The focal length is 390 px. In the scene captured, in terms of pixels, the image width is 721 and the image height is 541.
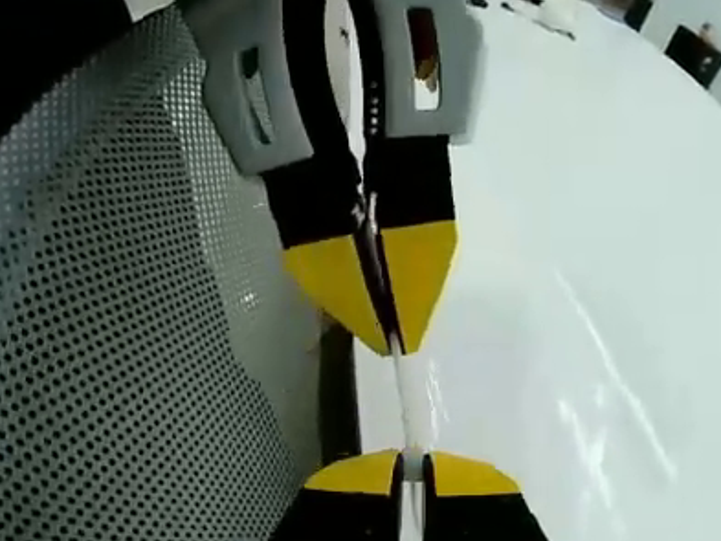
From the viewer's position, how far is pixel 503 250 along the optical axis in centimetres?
26.2

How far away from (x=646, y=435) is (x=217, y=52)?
29.5cm

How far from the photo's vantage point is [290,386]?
18.9 cm

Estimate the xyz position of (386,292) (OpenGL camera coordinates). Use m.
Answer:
(0.008, -0.007, -0.114)

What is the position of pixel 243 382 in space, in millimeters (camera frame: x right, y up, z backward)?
(-55, -52, -169)

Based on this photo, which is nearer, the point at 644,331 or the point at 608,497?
the point at 608,497

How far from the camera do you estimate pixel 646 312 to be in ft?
0.797

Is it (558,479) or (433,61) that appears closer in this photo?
(433,61)

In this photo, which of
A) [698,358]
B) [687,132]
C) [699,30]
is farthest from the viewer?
[699,30]

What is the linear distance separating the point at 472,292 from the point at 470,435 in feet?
0.301

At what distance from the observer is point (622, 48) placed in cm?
76.8

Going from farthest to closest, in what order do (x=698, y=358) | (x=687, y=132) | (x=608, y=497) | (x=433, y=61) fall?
1. (x=687, y=132)
2. (x=698, y=358)
3. (x=608, y=497)
4. (x=433, y=61)

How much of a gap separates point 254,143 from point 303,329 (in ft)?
0.438

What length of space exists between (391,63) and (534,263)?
22.0 cm

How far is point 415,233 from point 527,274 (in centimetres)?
18.1

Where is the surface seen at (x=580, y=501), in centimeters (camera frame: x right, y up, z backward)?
(11.8, -13.2, -16.3)

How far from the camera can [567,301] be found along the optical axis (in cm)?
24.2

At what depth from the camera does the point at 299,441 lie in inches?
6.99

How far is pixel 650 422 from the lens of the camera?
7.51 inches

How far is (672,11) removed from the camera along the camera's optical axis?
1578 millimetres

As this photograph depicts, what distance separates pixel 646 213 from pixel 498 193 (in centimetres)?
18.2

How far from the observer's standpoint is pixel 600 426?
19.0 cm
